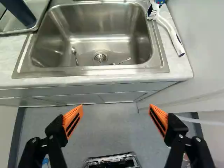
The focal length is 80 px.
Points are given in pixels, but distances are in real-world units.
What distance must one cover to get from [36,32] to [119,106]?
102.6 centimetres

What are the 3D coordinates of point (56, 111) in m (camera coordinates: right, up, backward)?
(-0.786, -0.323, -1.118)

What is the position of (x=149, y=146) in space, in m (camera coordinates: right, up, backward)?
(0.428, -0.717, -1.022)

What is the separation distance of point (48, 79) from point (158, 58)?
0.453 m

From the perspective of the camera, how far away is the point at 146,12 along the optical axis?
0.442m

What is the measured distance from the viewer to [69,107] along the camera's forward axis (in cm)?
113.5

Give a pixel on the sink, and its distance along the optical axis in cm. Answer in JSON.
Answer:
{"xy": [101, 20], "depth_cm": 54.3}

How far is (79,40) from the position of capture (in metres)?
0.619

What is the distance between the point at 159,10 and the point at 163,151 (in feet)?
4.438

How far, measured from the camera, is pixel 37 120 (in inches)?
42.52

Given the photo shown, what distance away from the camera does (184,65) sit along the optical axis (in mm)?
340

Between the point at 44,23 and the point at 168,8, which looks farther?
the point at 168,8

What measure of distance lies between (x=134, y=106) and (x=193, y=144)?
109.2cm

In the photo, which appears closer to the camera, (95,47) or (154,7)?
(154,7)

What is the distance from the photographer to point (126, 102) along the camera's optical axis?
117.1 cm

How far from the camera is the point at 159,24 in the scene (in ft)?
1.327

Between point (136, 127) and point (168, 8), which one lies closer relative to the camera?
point (168, 8)

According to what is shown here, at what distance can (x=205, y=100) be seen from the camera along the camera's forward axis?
0.967 ft
